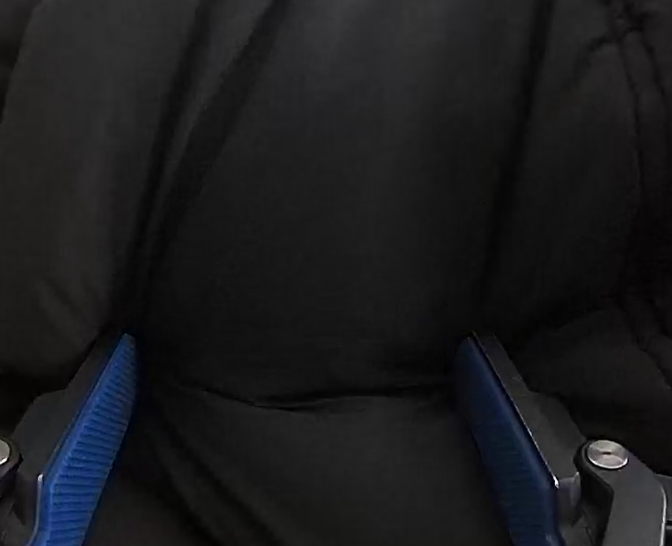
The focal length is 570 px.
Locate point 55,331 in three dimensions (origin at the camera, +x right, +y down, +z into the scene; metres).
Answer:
(-0.048, 0.011, 0.090)

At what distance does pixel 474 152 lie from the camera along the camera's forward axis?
9.3cm

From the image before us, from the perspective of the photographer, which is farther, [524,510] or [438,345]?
[438,345]

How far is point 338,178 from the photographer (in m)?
0.090

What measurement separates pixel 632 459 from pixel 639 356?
0.024 m

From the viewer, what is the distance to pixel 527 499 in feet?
0.241

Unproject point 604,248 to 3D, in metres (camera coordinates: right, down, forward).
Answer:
(0.047, -0.003, 0.092)

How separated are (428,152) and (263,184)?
0.028 meters

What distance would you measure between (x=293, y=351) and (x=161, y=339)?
0.97 inches

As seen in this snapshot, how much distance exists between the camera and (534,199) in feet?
0.306

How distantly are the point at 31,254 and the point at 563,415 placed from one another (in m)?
0.091

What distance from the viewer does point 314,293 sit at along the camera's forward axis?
93mm

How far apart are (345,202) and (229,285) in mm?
23

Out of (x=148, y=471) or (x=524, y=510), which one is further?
(x=148, y=471)

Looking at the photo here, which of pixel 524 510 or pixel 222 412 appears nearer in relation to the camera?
pixel 524 510

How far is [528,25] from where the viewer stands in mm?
92

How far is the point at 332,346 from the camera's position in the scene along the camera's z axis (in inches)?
3.74

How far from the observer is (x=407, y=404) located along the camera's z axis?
0.101 m

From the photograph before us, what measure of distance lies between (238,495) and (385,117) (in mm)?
67

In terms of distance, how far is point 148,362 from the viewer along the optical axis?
10.4cm

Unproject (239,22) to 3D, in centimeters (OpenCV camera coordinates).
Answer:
(-1.6, -4.2, 8.9)
